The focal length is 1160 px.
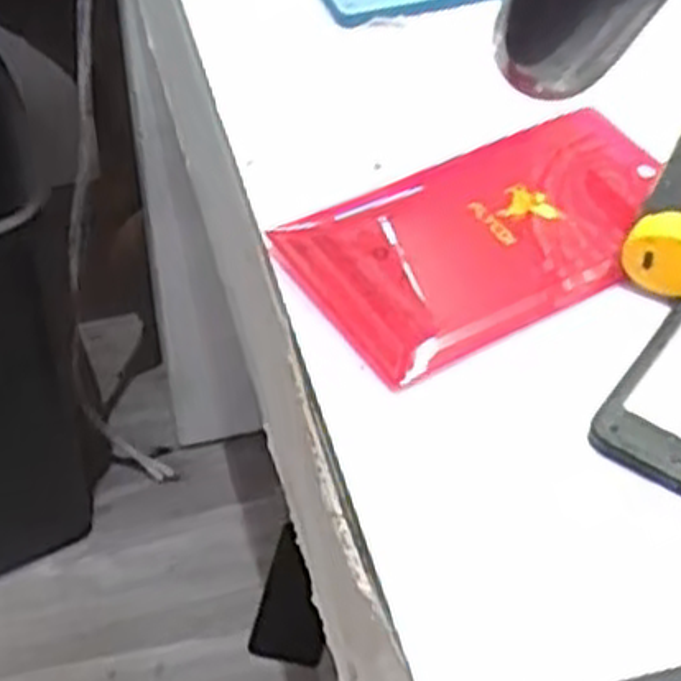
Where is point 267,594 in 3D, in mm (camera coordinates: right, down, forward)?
(-78, 270, 1225)

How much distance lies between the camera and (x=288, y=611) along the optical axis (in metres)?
1.21

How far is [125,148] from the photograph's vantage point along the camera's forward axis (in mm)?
1276

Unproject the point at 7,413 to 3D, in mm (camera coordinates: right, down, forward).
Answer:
(-360, 79, 1231)

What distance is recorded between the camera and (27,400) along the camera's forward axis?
1.23 m

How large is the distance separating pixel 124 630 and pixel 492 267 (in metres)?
0.87

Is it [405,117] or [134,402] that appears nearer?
[405,117]

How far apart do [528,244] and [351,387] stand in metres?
0.10

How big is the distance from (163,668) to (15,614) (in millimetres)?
167

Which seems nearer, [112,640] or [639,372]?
[639,372]

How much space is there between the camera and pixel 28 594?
47.55 inches

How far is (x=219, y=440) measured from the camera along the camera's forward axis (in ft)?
4.34

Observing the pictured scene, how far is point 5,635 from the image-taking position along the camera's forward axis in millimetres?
1175

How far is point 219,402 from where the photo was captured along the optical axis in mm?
1294

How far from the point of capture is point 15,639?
1172 mm

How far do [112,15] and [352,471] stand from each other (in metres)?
0.77

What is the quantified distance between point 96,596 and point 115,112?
20.22 inches

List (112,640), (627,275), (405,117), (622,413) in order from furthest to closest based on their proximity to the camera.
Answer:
(112,640), (405,117), (627,275), (622,413)

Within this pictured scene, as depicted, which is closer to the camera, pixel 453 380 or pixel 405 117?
pixel 453 380

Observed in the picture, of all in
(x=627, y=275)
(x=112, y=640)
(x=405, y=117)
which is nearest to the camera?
(x=627, y=275)

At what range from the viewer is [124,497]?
129.5 cm

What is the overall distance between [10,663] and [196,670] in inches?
7.55

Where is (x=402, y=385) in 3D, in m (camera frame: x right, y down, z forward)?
(0.021, 0.016, 0.404)
